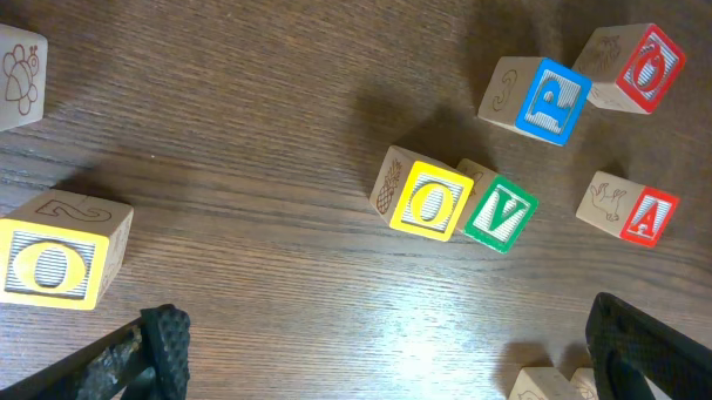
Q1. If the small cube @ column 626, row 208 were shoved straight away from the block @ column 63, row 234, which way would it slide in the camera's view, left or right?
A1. right

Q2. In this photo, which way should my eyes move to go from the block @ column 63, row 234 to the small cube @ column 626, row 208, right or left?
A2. right

